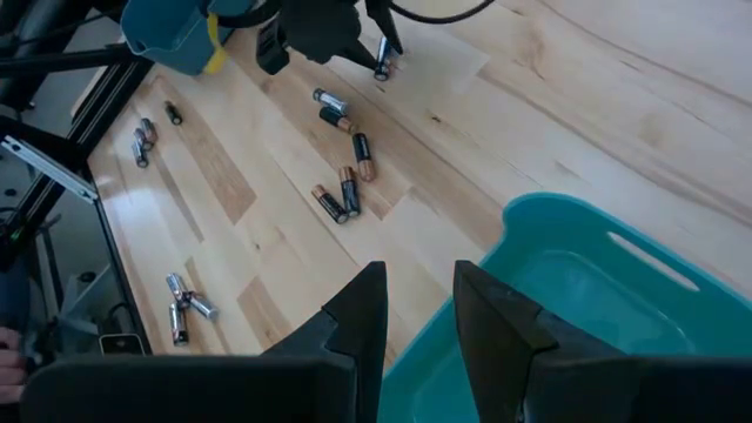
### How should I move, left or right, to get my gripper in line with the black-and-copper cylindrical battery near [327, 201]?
left

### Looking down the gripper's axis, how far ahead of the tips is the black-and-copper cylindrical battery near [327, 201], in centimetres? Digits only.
26.1

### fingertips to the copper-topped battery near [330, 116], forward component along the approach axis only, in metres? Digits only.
0.315

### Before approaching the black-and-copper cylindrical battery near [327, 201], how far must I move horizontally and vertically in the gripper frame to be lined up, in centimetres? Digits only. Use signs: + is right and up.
[-6.4, -6.4]

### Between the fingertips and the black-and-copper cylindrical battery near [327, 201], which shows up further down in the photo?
The fingertips.

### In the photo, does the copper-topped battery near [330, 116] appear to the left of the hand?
Yes.

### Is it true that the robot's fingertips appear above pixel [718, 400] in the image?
Yes.

